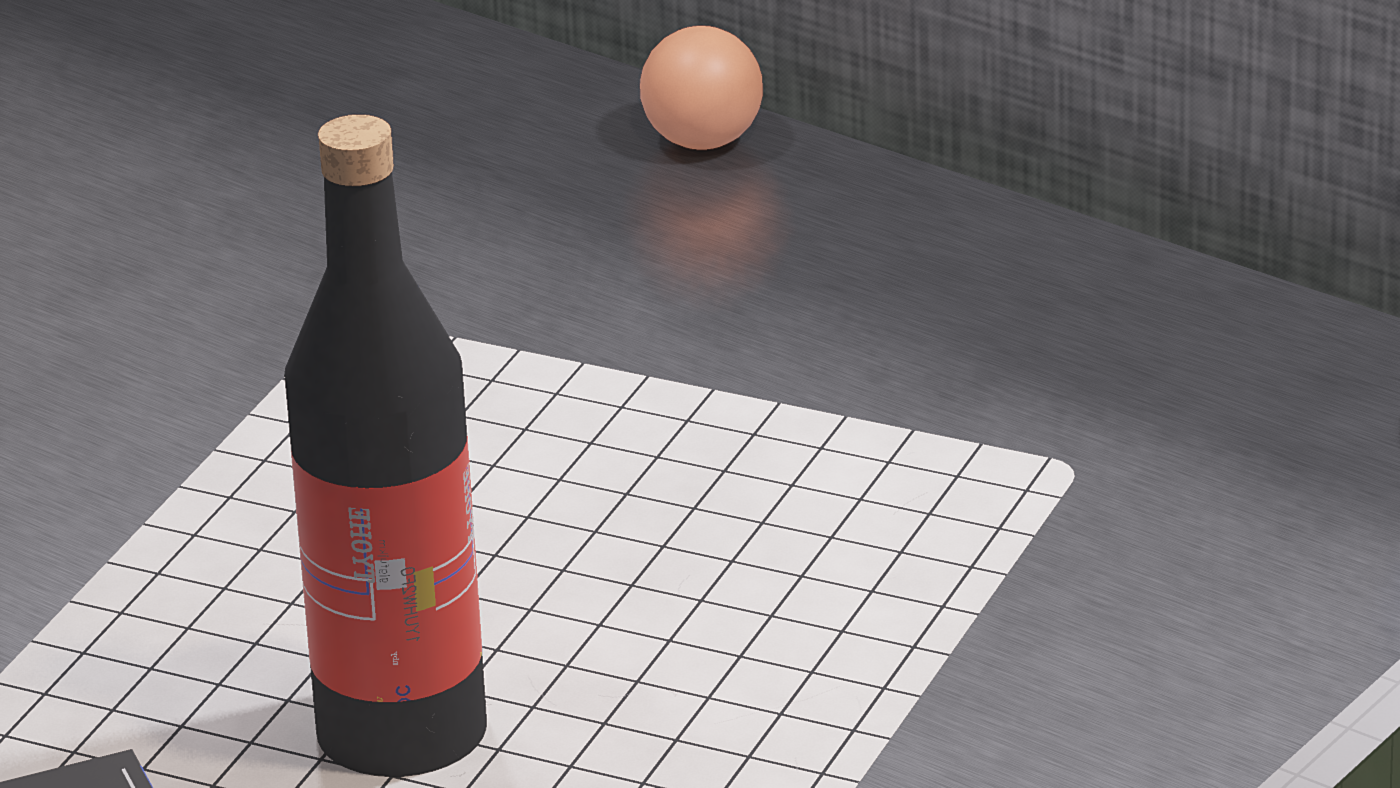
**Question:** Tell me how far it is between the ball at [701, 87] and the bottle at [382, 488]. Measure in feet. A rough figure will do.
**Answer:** 2 feet

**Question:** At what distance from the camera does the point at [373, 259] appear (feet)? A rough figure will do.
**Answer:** 8 feet

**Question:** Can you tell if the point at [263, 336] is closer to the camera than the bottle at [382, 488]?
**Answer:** no

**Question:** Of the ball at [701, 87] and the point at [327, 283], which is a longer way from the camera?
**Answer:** the ball at [701, 87]

